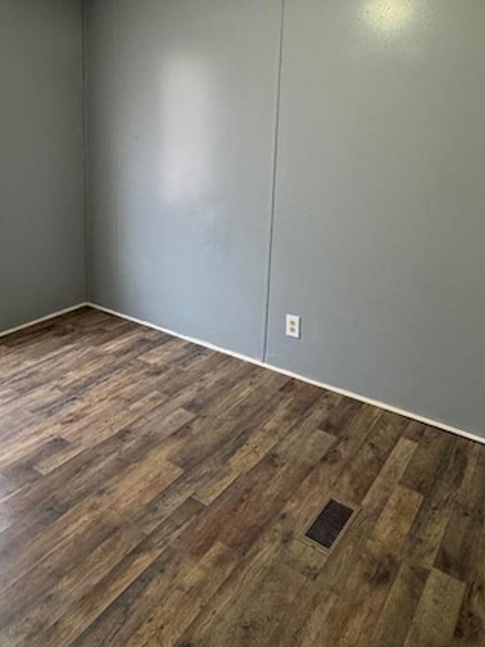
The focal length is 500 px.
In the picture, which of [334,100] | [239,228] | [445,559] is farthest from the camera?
[239,228]

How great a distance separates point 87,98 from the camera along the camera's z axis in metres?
3.36

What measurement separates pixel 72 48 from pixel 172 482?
2921 millimetres

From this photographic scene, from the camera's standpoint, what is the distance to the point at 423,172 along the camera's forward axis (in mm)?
2502

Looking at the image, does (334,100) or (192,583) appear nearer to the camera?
(192,583)

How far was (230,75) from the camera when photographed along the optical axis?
2.77 metres

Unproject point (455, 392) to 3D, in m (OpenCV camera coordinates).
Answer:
(1.00, 0.28, 2.80)

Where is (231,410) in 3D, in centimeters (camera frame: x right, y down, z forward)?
(-9, 42, 284)

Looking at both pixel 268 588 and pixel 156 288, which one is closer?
pixel 268 588

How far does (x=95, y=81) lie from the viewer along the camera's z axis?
3.27 m

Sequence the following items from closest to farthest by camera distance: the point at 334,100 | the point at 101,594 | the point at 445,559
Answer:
the point at 101,594 → the point at 445,559 → the point at 334,100

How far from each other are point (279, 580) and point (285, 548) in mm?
140

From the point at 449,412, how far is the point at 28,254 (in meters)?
2.72

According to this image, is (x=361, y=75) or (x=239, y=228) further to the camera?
(x=239, y=228)

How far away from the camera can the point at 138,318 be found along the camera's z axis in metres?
3.79

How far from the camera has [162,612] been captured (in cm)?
177

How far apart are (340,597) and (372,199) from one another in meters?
1.71

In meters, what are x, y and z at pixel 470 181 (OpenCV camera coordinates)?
(1.03, -0.69, 2.43)

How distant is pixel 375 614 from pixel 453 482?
83 centimetres

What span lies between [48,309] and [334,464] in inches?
90.6

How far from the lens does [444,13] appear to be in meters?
2.22

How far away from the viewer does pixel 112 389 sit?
2.91 meters

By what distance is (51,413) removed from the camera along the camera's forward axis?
2.64 m
